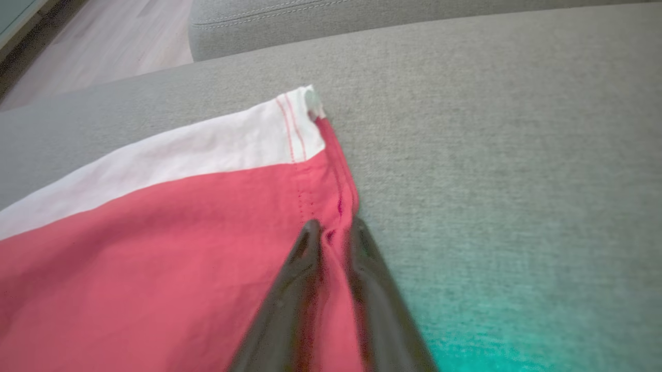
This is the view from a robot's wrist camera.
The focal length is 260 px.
(1) what depth is the shorts @ (155, 248) at
Give it in inches.
Solution: Around 3.8 inches.
(2) camera to the point at (283, 295) distance pls
Give it in inches.
Solution: The point at (283, 295) sits about 2.8 inches away.
(3) Give me the range from the camera to the point at (421, 219). Give it in inches.
Solution: I'd say 3.8 inches.
(4) Identify whichever of the point at (505, 344) and the point at (55, 227) lies farther from the camera.
Solution: I think the point at (55, 227).
(5) Figure out whether the point at (553, 250) or the point at (325, 105) is nearer the camera.
Solution: I'd say the point at (553, 250).
(6) Quick one: depth of the point at (258, 102), in inches?
Solution: Depth: 5.8 inches.
(7) Calculate the distance from the shorts @ (155, 248) to the point at (505, 344). Give it in inches.
Solution: They're about 4.9 inches apart.
(8) Kindly provide the distance between the point at (55, 227) and the point at (258, 102). Give it in inches.
Solution: My estimate is 4.3 inches.
